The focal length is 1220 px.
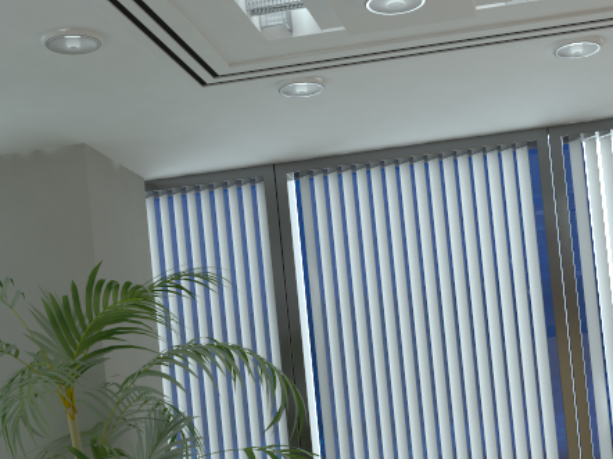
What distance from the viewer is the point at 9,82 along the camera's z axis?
17.7ft

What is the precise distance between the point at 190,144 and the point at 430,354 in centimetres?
169

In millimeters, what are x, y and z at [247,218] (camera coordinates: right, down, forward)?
(-328, -55, 7078)

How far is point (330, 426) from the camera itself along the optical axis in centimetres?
673

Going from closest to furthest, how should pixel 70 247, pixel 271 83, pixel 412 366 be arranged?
pixel 271 83 < pixel 70 247 < pixel 412 366

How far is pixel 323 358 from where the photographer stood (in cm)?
681

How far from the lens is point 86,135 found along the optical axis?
20.3 ft

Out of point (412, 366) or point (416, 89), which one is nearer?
point (416, 89)

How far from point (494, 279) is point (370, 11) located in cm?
267

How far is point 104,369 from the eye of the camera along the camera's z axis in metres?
6.10

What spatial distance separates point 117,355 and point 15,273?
63 centimetres

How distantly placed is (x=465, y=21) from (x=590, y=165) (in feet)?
6.27

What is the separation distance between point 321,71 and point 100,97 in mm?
988

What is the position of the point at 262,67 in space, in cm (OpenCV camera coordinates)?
(-18, -67, 537)

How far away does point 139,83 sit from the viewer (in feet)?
18.1

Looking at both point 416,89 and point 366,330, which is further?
point 366,330

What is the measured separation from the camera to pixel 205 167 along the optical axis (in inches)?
273

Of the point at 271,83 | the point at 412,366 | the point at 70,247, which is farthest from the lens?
the point at 412,366

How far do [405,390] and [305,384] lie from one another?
0.55 meters

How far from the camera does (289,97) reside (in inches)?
230

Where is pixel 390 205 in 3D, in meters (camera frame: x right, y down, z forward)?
(0.47, -0.13, 6.90)

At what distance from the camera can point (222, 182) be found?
23.1ft

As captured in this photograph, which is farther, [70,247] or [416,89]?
[70,247]
